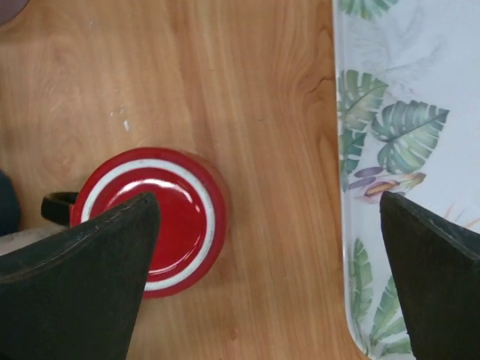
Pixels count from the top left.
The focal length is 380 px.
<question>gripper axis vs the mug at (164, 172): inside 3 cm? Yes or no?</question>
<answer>No</answer>
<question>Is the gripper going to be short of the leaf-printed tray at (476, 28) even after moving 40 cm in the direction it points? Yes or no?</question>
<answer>No</answer>
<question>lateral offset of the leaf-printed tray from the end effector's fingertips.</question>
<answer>Right 17.3 cm</answer>
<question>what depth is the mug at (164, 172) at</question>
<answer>20.3 cm</answer>
